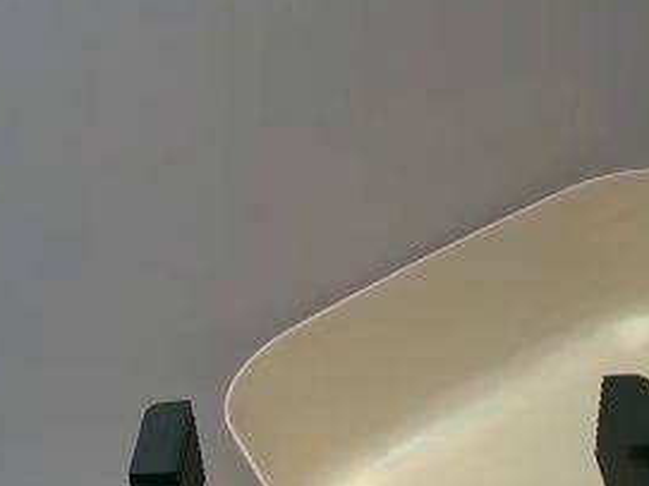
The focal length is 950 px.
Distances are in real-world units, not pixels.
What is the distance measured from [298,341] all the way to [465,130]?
124 millimetres

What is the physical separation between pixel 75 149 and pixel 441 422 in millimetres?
199

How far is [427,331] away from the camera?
41.4cm

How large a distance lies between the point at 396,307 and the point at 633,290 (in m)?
0.13

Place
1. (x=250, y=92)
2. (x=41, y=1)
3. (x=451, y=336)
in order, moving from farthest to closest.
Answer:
1. (x=451, y=336)
2. (x=250, y=92)
3. (x=41, y=1)

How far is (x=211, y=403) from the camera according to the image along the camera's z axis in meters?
0.40

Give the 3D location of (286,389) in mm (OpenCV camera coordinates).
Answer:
(-15, 59, 384)

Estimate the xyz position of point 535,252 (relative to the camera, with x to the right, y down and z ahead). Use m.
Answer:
(0.097, 0.005, 0.433)

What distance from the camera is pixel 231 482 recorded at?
415mm

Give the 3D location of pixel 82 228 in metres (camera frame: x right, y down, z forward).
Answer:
(-0.090, -0.005, 0.354)

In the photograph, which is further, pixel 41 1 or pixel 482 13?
pixel 482 13

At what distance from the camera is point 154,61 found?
13.76 inches

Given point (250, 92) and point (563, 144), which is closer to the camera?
point (250, 92)

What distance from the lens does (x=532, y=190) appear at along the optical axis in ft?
1.48

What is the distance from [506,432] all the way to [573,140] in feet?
0.48

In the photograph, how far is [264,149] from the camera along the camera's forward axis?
0.38 meters

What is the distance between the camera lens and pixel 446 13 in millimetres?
403

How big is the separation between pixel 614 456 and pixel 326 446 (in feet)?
0.80

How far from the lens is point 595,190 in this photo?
0.44 meters

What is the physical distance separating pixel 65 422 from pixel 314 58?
0.17 meters

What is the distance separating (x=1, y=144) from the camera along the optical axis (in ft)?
1.09

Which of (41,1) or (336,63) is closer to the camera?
(41,1)

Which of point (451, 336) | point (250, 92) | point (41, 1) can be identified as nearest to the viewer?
point (41, 1)
